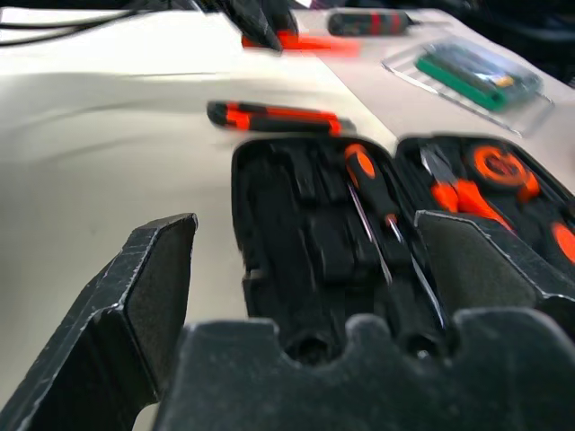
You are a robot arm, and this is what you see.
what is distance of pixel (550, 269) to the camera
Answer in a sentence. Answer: From where the picture was taken, pixel (550, 269) is about 61 millimeters away.
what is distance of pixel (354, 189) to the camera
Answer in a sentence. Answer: From where the picture was taken, pixel (354, 189) is about 285 millimeters away.
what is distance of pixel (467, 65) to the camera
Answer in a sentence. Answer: From where the picture was taken, pixel (467, 65) is about 470 millimeters away.
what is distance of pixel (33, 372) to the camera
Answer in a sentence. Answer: From where the picture was taken, pixel (33, 372) is about 51 millimeters away.
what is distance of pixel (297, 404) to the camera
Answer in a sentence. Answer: From where the picture was taken, pixel (297, 404) is about 40 millimeters away.
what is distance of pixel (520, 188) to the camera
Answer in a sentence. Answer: From where the picture was taken, pixel (520, 188) is about 292 millimeters away.
